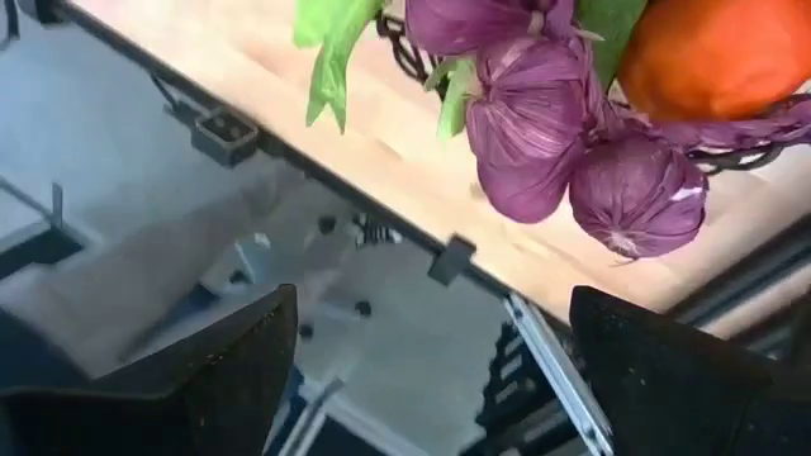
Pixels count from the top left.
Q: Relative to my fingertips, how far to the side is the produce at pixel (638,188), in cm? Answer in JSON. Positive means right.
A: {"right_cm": 7.8}
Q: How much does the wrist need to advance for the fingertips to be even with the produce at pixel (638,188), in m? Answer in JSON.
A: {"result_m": 0.053}
